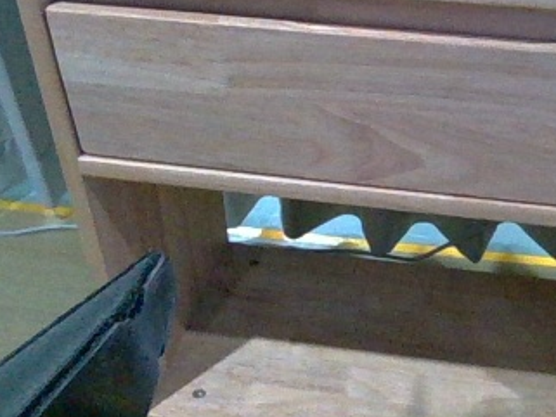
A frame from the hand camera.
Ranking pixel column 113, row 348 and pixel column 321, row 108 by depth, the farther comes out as pixel column 321, row 108.
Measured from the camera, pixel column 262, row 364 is 34.3 in away.
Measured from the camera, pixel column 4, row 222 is 52.0 in away.
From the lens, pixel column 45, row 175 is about 50.1 in away.
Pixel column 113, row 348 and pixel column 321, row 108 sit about 16.9 in from each other.
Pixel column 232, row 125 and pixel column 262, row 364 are 16.5 in apart.
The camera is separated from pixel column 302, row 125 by 20.4 in.
